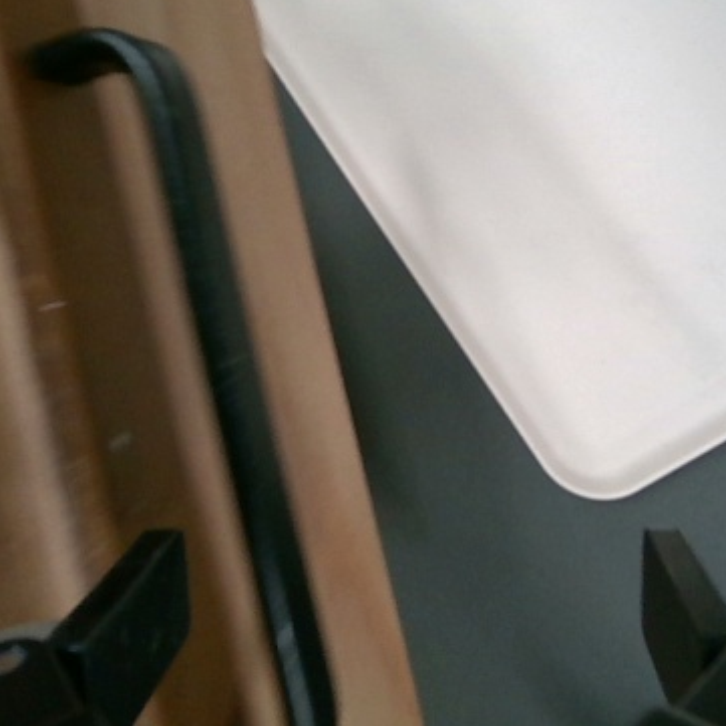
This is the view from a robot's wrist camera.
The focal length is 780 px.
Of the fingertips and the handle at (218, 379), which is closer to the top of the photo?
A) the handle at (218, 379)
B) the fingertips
A)
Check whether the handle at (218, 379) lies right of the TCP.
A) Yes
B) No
B)
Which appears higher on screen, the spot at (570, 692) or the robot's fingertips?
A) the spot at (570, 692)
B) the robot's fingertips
B)
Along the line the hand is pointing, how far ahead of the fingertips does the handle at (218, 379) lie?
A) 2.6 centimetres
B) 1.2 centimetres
A)
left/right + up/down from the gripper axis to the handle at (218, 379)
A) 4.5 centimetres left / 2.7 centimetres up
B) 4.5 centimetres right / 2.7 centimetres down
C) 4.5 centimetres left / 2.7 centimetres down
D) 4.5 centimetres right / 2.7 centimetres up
A)
